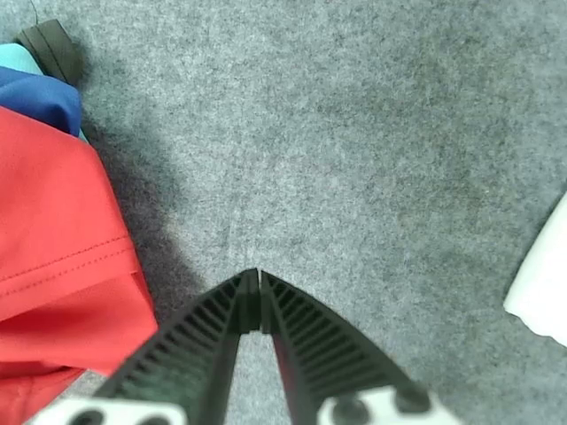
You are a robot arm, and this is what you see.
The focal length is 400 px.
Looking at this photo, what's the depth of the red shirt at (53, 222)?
~0.175 m.
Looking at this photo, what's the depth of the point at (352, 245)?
~0.240 m.
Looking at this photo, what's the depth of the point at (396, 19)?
~0.219 m.
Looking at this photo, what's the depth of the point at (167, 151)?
~0.230 m.
